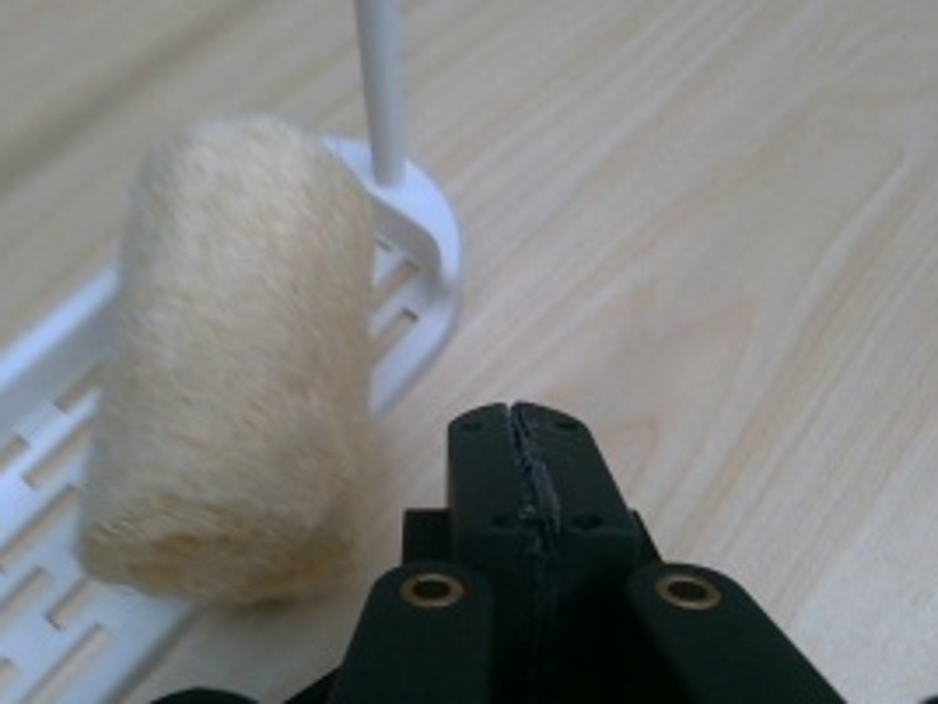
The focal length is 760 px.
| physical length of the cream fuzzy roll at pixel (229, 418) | 8.8 cm |
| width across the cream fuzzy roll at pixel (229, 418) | 4.4 cm |
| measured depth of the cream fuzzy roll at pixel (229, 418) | 12.0 cm |
